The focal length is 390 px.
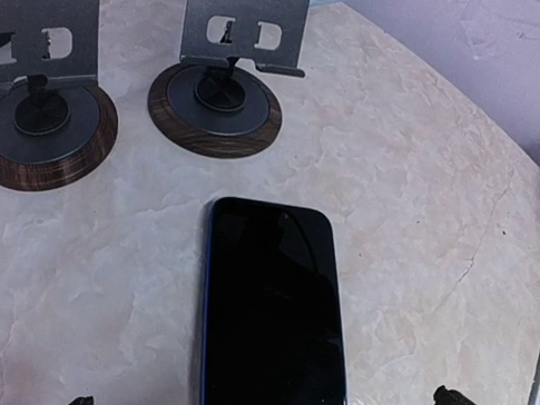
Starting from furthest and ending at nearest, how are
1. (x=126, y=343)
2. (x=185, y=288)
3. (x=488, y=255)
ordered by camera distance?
1. (x=488, y=255)
2. (x=185, y=288)
3. (x=126, y=343)

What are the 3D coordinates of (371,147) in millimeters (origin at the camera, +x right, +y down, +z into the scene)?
(80, -44, 302)

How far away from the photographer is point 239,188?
0.236 m

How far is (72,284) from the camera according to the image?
170 millimetres

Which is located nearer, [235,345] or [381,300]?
[235,345]

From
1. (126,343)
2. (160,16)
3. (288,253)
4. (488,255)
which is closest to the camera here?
(126,343)

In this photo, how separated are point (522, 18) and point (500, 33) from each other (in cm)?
4.0

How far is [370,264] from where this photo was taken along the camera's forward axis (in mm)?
236

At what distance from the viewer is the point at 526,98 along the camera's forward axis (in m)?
0.450

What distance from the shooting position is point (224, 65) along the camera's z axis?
0.212m

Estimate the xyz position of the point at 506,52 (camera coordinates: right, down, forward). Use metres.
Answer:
(0.314, -0.204, 0.435)

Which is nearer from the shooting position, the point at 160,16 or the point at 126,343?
the point at 126,343

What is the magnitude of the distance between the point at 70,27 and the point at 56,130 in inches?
2.67

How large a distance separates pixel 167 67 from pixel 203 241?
14.7 centimetres

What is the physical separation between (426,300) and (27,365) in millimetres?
231

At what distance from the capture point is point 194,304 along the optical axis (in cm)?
18.6

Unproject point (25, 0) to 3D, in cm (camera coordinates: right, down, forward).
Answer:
(-11.0, -9.4, 13.8)

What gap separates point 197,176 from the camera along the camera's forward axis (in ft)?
0.756

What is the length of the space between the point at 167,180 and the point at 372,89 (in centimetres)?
22.4

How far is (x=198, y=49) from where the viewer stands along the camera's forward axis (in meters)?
0.203

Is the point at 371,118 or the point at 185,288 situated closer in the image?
the point at 185,288

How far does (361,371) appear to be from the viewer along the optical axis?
0.194 metres

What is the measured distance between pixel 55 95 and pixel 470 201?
0.327 meters
